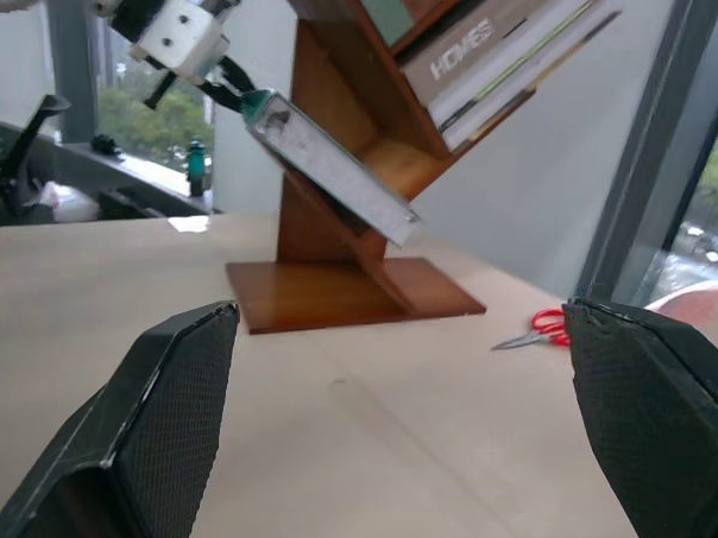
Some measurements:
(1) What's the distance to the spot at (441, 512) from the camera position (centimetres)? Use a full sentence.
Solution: The distance between the lens and the spot at (441, 512) is 27.8 cm.
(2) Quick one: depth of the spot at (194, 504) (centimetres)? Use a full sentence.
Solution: The camera is separated from the spot at (194, 504) by 7.5 cm.
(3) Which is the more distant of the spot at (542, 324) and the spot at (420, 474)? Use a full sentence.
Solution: Seen from the camera, of the spot at (542, 324) and the spot at (420, 474) the further one is the spot at (542, 324).
